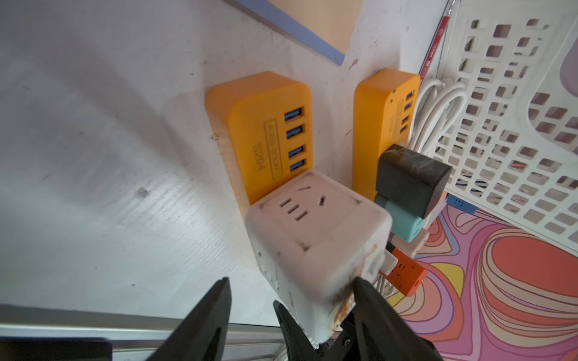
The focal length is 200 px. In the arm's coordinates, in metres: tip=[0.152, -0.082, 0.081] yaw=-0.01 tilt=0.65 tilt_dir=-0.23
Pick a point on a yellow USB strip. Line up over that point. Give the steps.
Yellow USB strip: at (269, 131)
Where the gripper would land: (270, 262)
Gap right in the image ≈ 0.019 m
Gap up in the image ≈ 0.055 m
Image right, in the arm's axes = (cos(yaw), sin(yaw)) = (cos(-0.01), sin(-0.01)) = (1.000, -0.010)
Image up, in the arm's axes = (-sin(yaw), cos(yaw)) = (0.010, 1.000)
Move = gap right * image right + gap up * image up = 0.019 * (1.000, -0.010) + 0.055 * (0.010, 1.000) = (0.020, 0.055) m
Target = tip + move = (0.152, -0.082) + (0.020, 0.055) = (0.172, -0.027) m
Distance to move = sqrt(0.020^2 + 0.055^2) = 0.059 m
Lined up already (within 0.02 m)? 0.059 >= 0.02, so no
